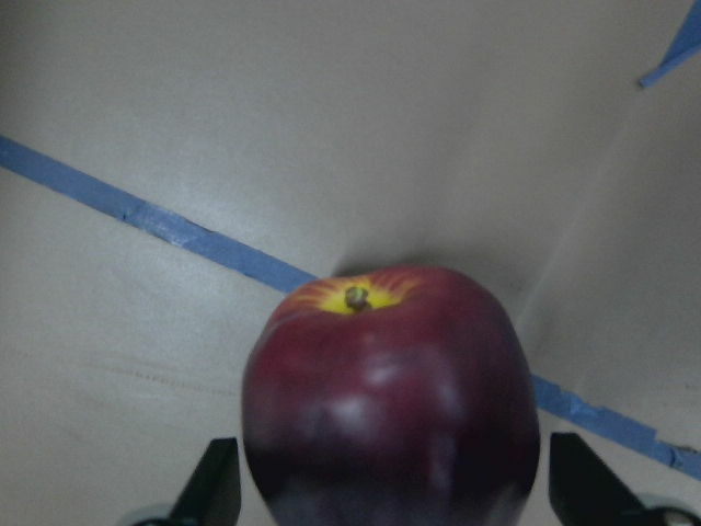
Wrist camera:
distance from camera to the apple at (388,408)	5 inches
